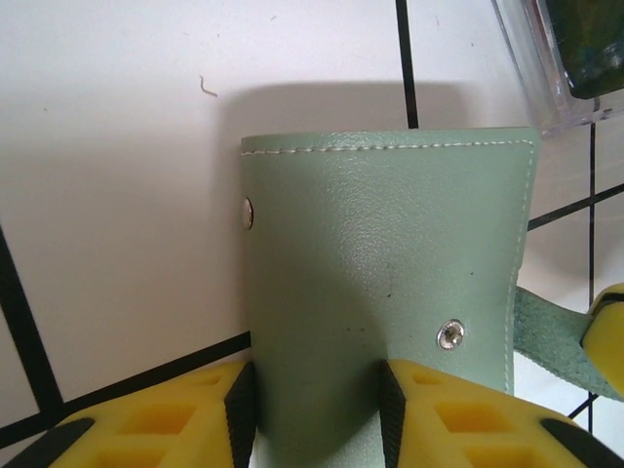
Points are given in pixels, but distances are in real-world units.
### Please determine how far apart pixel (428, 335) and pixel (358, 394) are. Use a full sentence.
The estimated distance from pixel (358, 394) to pixel (428, 335) is 0.9in.

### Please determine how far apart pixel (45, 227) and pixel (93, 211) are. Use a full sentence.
The estimated distance from pixel (93, 211) to pixel (45, 227) is 0.3in.

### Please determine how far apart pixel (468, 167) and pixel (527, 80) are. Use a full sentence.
The estimated distance from pixel (527, 80) to pixel (468, 167) is 2.6in.

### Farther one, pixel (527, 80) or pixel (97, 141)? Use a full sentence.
Between pixel (527, 80) and pixel (97, 141), the greater distance from the camera belongs to pixel (527, 80).

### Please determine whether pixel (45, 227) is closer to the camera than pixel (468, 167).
yes

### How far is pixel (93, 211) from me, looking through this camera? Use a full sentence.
Seen from the camera, pixel (93, 211) lies at a depth of 2.8in.

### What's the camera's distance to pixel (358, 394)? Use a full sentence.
The z-distance from the camera to pixel (358, 394) is 3.4in.

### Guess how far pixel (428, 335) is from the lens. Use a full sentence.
Relative to the camera, pixel (428, 335) sits at a depth of 3.7in.

